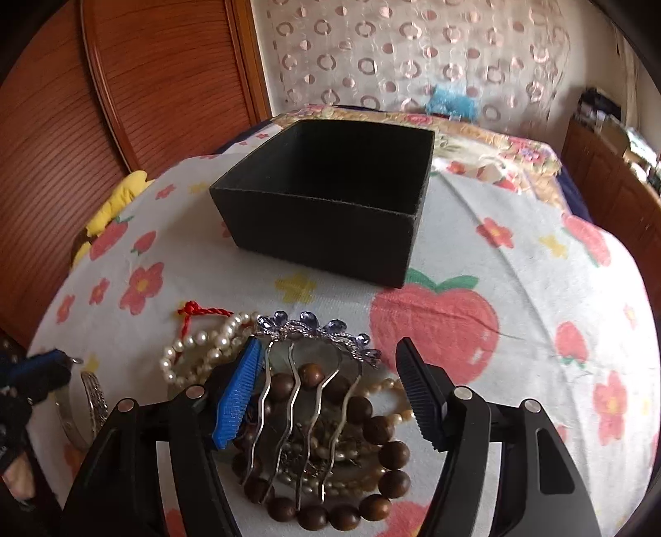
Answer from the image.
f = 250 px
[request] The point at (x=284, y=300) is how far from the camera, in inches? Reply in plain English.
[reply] The distance from the camera to the point at (x=284, y=300) is 6.0 in.
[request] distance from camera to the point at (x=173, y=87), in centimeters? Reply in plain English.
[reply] The z-distance from the camera to the point at (x=173, y=87) is 59.2 cm.
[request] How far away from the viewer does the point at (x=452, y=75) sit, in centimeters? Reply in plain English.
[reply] In this image, the depth of the point at (x=452, y=75) is roughly 118.5 cm.
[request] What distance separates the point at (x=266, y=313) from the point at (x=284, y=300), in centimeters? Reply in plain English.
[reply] The direct distance between the point at (x=266, y=313) and the point at (x=284, y=300) works out to 1.4 cm.
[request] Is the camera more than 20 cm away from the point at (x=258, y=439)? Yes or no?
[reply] No
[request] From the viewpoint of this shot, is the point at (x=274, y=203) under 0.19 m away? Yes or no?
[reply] Yes
